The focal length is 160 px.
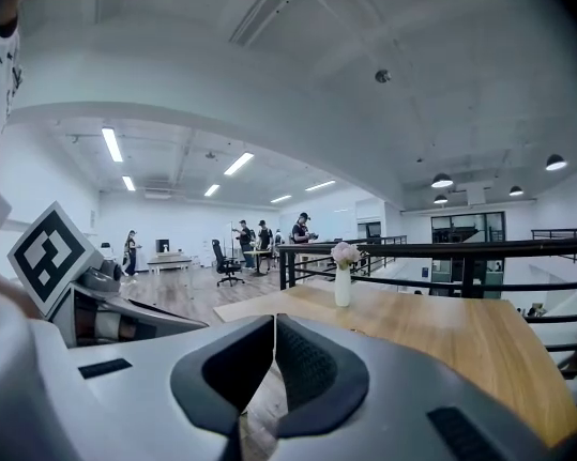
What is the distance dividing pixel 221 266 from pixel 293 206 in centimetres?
332.0

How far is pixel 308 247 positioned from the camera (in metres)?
1.419

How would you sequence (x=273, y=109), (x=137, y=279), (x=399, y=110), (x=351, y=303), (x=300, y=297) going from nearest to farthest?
1. (x=351, y=303)
2. (x=300, y=297)
3. (x=273, y=109)
4. (x=399, y=110)
5. (x=137, y=279)

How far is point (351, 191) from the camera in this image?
526.7 cm

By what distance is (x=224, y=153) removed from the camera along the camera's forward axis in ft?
12.591

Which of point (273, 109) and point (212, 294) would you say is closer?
point (273, 109)

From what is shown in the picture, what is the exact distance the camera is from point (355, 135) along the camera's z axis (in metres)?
2.935

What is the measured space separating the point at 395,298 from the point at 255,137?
5.959 ft

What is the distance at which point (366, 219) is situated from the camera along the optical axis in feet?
16.505

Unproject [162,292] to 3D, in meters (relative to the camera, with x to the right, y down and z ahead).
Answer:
(-2.741, 1.354, 2.793)

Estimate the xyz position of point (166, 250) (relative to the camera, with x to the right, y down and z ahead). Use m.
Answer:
(-4.156, 0.679, 4.632)

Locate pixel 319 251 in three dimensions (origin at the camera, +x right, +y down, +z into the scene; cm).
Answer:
(26.0, 17.8, 133.5)

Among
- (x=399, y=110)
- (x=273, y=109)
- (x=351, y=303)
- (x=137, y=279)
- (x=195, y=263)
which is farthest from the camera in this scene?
(x=195, y=263)

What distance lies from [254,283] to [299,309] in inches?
129.13

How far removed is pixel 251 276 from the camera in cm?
438.6

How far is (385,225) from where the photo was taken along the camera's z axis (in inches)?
177.47

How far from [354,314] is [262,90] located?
7.702 feet

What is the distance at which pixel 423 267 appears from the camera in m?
4.787

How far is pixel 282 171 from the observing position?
5.102 m

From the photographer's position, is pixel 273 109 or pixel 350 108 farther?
pixel 350 108

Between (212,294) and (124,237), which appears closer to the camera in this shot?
(212,294)

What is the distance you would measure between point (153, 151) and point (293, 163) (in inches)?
149.19

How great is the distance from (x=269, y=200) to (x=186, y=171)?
2.939 meters
